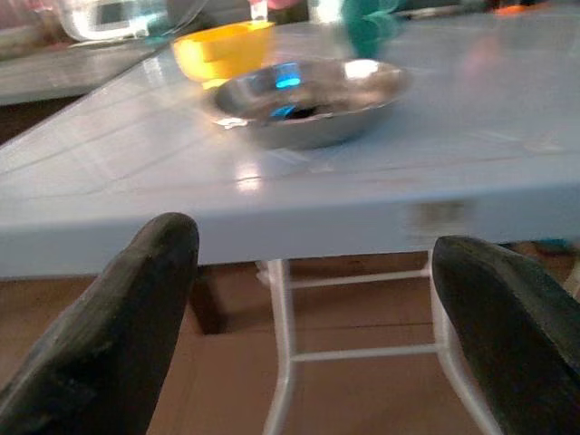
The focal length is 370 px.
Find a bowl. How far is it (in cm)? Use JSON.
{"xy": [224, 52], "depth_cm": 38.1}
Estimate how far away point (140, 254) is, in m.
0.074
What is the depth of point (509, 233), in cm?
22.2
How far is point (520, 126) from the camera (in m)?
0.269
